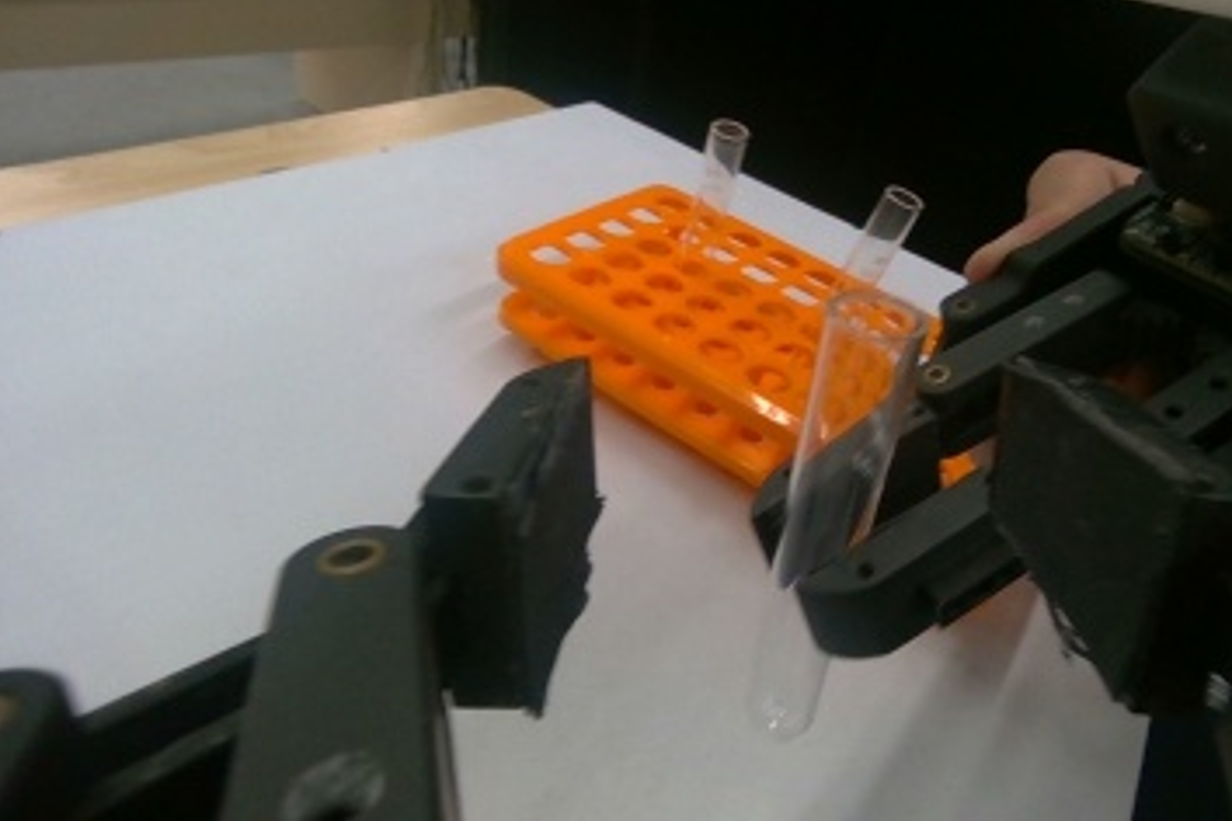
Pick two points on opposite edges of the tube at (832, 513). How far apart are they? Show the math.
Physical span ~ 1.4 cm
Edge pixels: (787, 504), (872, 522)
Span in the image = sqrt((872 - 787)**2 + (522 - 504)**2) = 87 px
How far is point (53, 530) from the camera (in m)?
0.231
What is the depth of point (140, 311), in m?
0.314
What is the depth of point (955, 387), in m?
0.151
